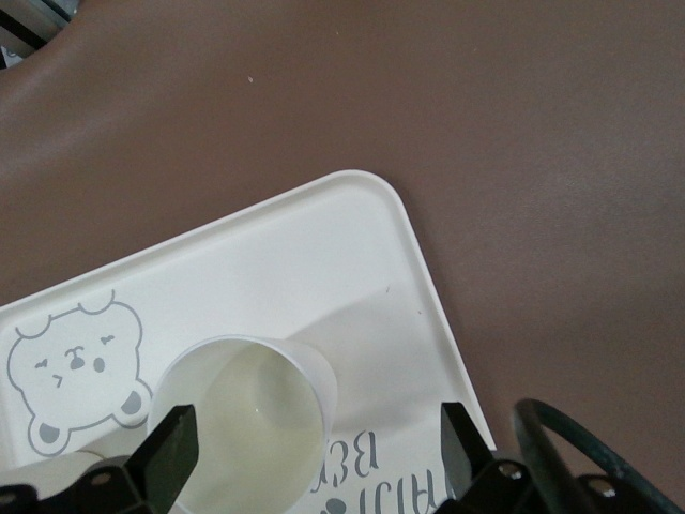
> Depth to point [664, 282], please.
8.9 inches
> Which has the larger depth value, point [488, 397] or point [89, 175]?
point [89, 175]
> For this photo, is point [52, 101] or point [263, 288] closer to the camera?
point [263, 288]
